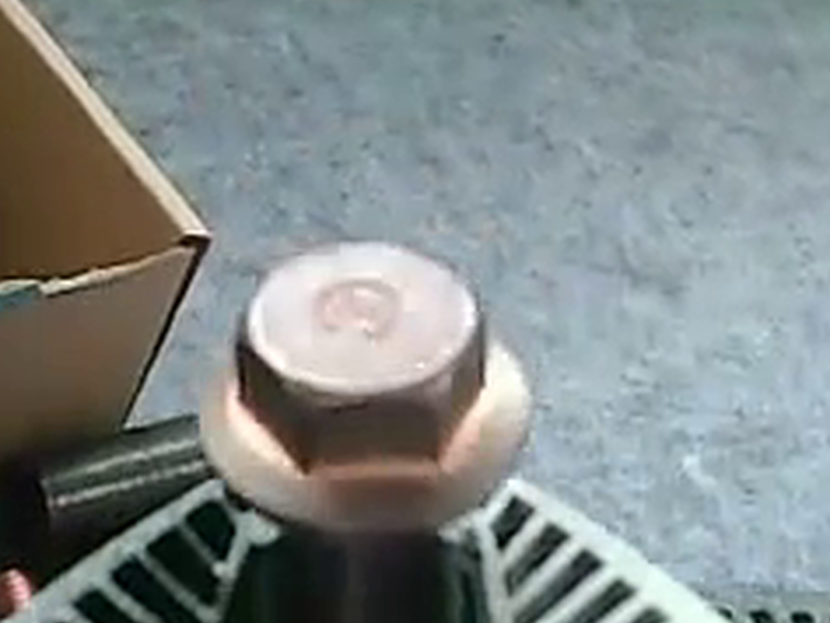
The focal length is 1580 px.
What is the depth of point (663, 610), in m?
0.10
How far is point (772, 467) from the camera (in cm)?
32.8
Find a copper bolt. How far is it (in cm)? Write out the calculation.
Position in the image: (372, 411)
Opposite edges: (318, 527), (433, 264)
Size in the image = √((433 − 318)² + (527 − 264)²) = 287 px
True size ≈ 1.9 cm
Distance from the camera = focal length × true size ÷ size in the image = 1580 × 1.9 ÷ 287 = 10.5 cm
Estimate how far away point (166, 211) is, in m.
0.24
